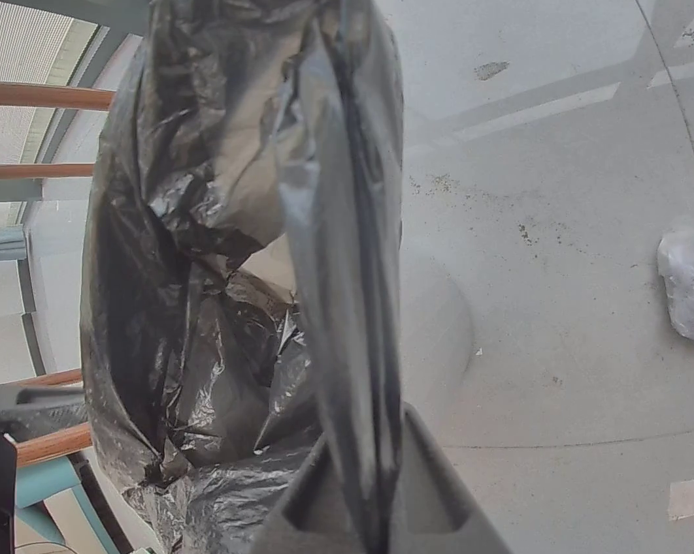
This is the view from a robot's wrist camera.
Operator: How far back from the lens is the point at x=508, y=120?
Robot: 0.28 metres
Operator: Which lies at a shorter distance from the camera: the point at x=630, y=257 or the point at x=563, y=352?
Robot: The point at x=630, y=257
Operator: What is the true 3D distance from the point at x=464, y=246 to the point at x=563, y=352?
Robot: 0.15 metres
Operator: Less than 0.15 metres between the lens and the point at x=483, y=313?
Robot: No
Operator: How far is the point at x=492, y=228 from where the picture was taken?
Robot: 0.31 metres
Operator: Find the distance between the point at x=464, y=246 and the camera.
Robot: 0.33 metres
Operator: In this picture, how far from the camera is the point at x=547, y=337?
Robot: 0.30 metres
